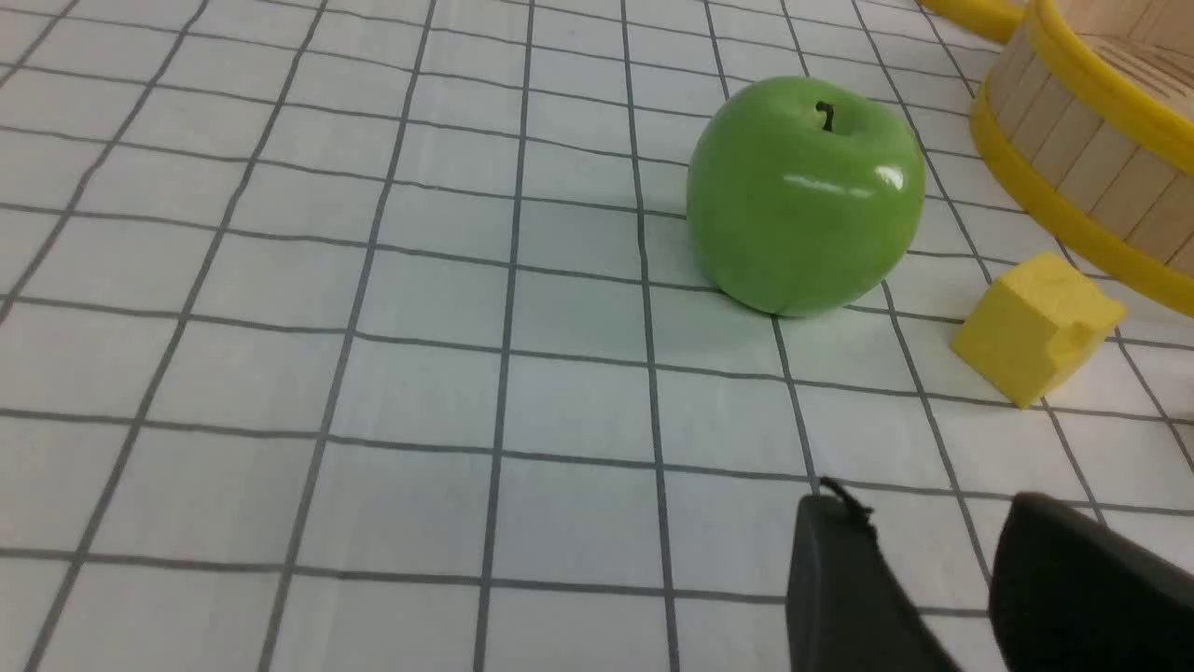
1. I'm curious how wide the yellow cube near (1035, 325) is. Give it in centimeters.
Looks like 4.1 cm.
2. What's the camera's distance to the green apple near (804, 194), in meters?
0.263 m or so.
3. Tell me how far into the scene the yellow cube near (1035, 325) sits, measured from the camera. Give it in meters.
The camera is 0.286 m from the yellow cube near (1035, 325).
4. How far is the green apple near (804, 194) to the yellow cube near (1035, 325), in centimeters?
Straight line: 9.5 cm.
